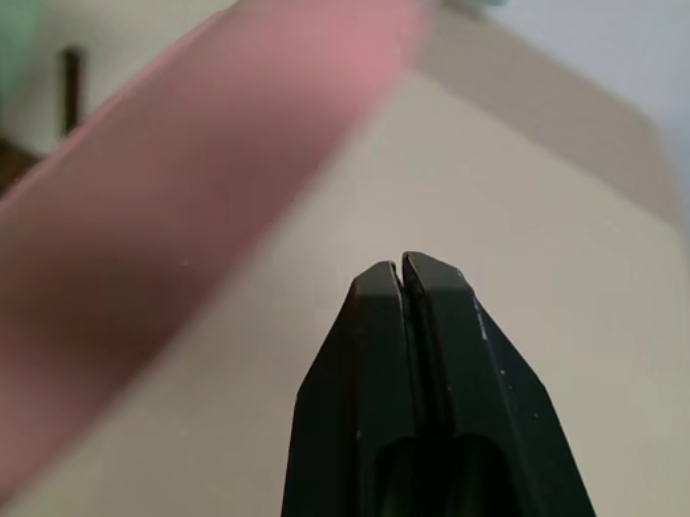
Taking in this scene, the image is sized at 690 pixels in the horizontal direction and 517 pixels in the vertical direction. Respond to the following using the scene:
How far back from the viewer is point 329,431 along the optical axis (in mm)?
63

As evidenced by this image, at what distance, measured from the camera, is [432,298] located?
0.246 feet

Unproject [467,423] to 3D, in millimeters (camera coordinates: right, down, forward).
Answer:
(14, 19, 60)

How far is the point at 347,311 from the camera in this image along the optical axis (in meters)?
0.081

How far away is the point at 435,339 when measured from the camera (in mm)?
69

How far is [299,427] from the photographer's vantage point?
0.211ft

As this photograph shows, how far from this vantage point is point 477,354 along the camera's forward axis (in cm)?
6.7

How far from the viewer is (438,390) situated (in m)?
0.065

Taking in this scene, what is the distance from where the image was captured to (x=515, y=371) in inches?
2.68

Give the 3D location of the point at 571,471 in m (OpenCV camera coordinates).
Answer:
(0.026, 0.024, 0.059)

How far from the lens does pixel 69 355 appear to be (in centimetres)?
7.3
